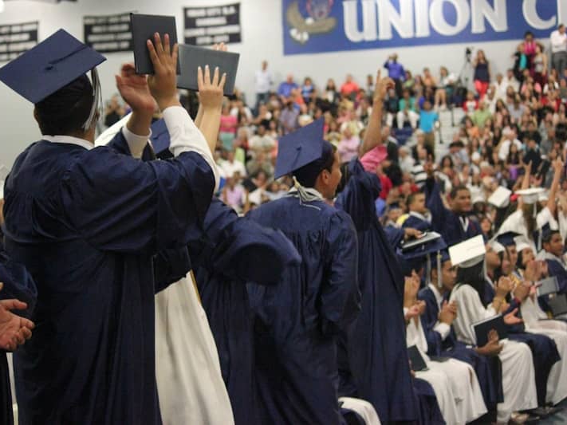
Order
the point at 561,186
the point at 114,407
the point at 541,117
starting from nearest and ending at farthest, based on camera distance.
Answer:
the point at 114,407 → the point at 561,186 → the point at 541,117

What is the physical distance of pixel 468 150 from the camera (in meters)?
23.3

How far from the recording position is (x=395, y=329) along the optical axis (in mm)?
6476

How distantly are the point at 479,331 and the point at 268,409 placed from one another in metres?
3.66

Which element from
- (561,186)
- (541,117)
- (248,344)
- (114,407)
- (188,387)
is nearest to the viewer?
(114,407)

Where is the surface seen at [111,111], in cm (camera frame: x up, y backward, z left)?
(266, -2602, 453)

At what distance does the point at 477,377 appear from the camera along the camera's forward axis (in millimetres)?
8156

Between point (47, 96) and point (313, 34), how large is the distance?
85.0 ft

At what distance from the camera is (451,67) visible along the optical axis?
27.0m

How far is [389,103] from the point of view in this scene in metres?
26.0

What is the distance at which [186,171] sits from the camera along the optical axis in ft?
9.95

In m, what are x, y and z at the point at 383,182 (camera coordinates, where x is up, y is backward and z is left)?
(0.57, -18.78, -1.89)

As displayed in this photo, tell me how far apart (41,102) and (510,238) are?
9440 millimetres

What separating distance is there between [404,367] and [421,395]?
2.21 ft

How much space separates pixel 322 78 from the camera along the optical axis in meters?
28.4

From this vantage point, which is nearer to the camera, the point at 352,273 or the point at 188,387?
the point at 188,387

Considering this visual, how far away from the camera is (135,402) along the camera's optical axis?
3.07 meters

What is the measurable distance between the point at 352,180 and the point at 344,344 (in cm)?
112

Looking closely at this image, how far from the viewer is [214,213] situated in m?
4.43

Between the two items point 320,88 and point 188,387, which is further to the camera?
point 320,88

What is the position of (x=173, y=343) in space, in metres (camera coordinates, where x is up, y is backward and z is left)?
(-0.48, -3.67, 0.41)

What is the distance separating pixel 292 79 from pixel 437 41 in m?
4.23

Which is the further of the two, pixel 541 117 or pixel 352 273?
pixel 541 117
